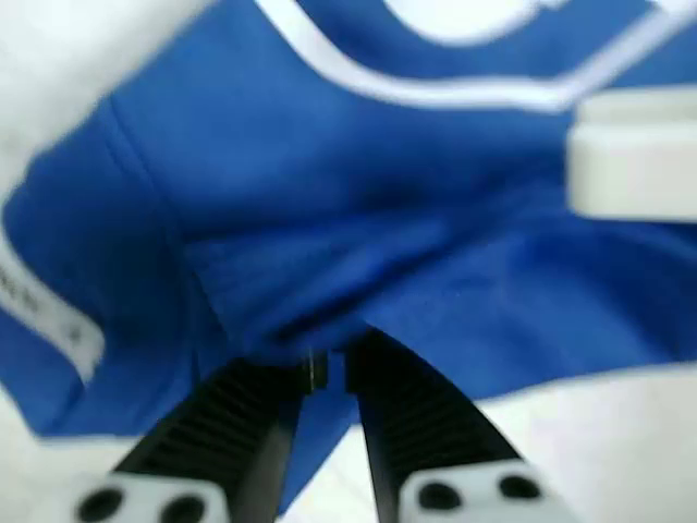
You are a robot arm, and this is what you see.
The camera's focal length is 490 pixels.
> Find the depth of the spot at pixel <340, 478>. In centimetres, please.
17 centimetres.
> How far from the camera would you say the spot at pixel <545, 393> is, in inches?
6 inches.
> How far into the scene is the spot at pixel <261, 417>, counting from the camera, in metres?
0.10 metres.
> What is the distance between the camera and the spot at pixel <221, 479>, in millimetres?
80 millimetres.
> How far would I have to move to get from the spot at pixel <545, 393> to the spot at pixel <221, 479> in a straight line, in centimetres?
11 centimetres.
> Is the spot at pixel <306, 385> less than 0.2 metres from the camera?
Yes.
